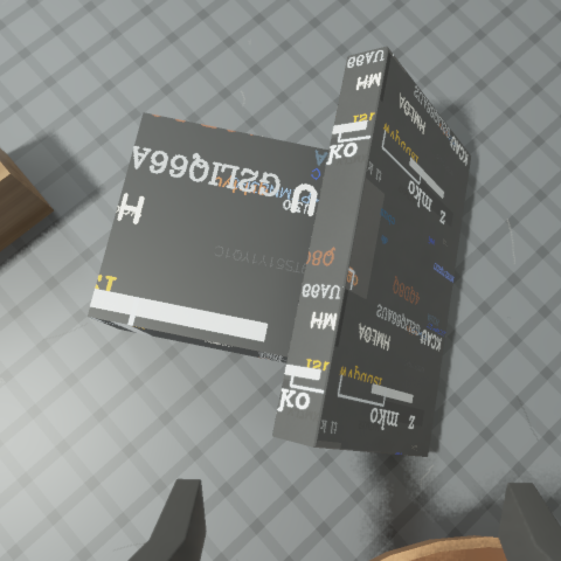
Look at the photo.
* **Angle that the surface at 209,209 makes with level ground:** 0 deg
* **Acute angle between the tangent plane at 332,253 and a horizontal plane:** 39 deg
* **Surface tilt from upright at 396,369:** 39 deg
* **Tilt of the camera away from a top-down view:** 11 deg
